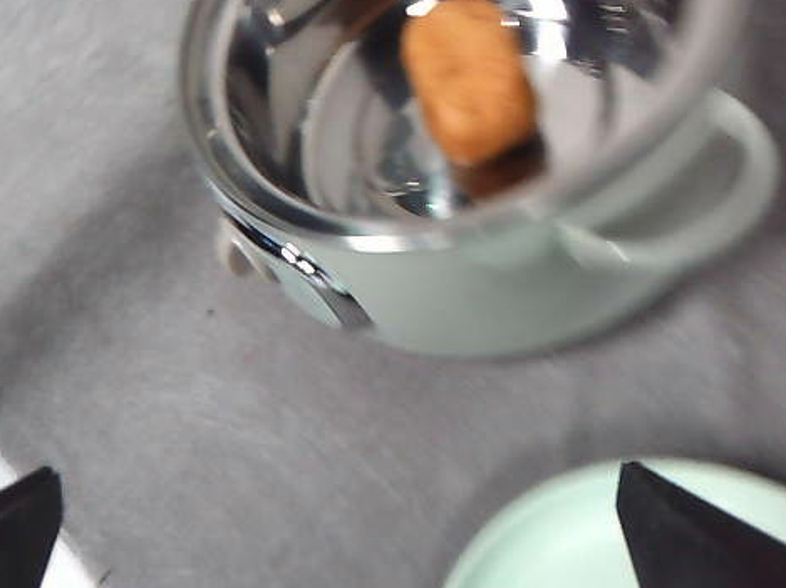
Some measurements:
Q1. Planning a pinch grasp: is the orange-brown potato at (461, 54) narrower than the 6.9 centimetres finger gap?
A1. yep

